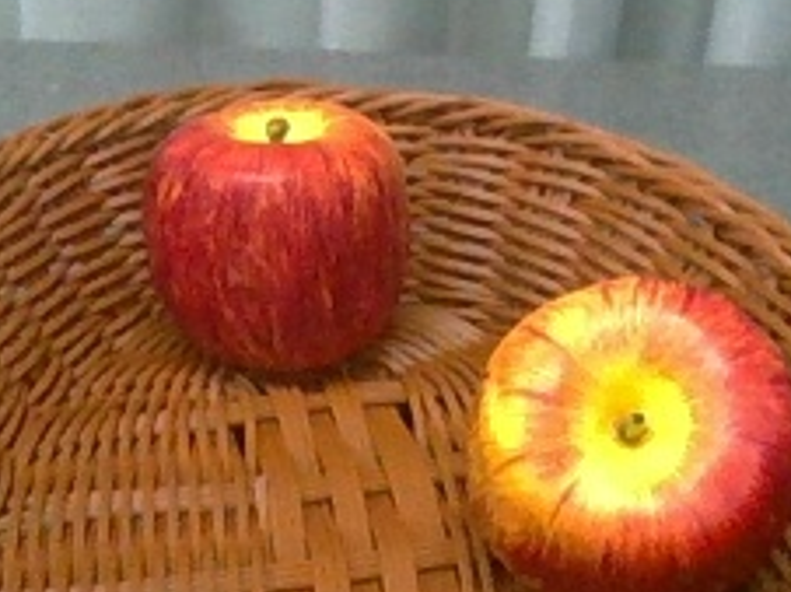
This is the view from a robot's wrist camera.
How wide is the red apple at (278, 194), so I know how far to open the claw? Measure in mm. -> 67
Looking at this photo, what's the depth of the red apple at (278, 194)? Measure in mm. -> 338
